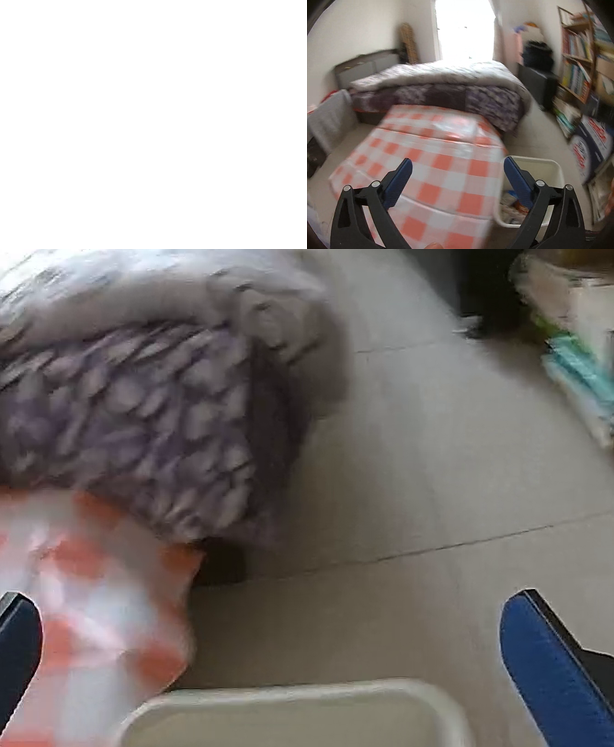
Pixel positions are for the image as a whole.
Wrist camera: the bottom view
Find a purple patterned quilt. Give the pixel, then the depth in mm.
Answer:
(54, 358), 585 mm

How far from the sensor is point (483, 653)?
65.6 cm

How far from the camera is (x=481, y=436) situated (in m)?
0.964

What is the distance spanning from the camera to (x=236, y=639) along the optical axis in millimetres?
724

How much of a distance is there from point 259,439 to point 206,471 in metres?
0.074

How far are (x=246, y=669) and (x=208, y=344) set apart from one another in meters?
0.393

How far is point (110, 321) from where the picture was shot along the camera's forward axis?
59.8cm

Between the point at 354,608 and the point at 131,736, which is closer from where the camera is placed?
the point at 131,736

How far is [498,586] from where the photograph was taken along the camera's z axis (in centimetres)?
72.6

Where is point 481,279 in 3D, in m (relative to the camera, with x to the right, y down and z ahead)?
(0.380, -0.459, 1.107)

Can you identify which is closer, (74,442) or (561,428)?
(74,442)

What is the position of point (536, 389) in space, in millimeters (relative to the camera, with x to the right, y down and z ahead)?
(456, -205, 1045)

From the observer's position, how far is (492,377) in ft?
3.605

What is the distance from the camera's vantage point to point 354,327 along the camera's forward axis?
52.98 inches

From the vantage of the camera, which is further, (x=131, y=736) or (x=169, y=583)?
(x=169, y=583)

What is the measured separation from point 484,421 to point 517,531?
27.9 centimetres

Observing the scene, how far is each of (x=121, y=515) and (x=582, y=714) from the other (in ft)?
1.921

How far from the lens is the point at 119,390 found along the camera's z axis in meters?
0.564
